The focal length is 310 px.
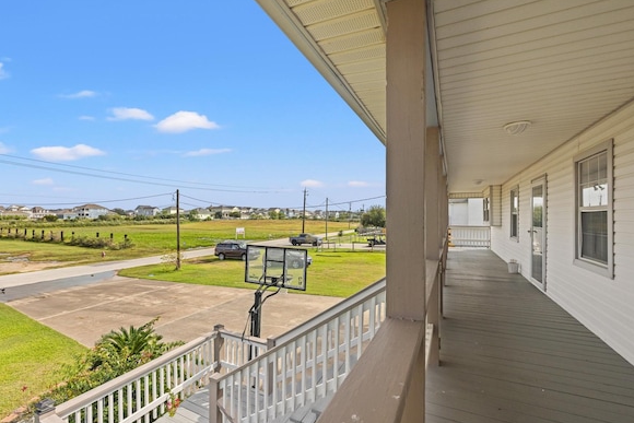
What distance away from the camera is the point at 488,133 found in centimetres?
343

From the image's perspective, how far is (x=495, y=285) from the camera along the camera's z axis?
5203 millimetres

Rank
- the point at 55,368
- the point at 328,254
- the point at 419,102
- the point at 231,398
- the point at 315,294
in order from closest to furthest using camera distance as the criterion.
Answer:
the point at 419,102
the point at 231,398
the point at 55,368
the point at 315,294
the point at 328,254

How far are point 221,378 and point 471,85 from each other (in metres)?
3.35

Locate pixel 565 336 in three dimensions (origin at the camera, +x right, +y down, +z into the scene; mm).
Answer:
(2468, 1240, 3068)

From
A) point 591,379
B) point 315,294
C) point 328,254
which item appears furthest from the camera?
point 328,254

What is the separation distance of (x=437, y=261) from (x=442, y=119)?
1338mm

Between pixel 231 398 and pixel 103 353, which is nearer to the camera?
pixel 231 398

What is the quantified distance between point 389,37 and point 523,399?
2307 millimetres

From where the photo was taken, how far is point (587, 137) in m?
3.26

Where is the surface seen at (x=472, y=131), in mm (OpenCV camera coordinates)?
(1685, -863, 3347)

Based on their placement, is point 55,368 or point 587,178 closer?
point 587,178

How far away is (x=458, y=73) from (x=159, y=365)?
14.3 ft

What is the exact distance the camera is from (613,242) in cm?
273

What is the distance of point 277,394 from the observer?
9.83ft

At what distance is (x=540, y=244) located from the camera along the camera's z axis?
493 cm

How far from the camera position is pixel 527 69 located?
186 centimetres

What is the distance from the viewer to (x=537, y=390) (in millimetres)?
2089

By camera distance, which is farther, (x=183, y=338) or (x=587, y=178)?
(x=183, y=338)

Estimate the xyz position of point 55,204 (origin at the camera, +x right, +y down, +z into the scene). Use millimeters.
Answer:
(-19170, -467, 22316)

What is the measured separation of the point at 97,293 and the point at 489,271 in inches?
524

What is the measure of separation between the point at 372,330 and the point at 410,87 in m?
1.69

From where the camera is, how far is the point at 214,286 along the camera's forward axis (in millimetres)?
12532
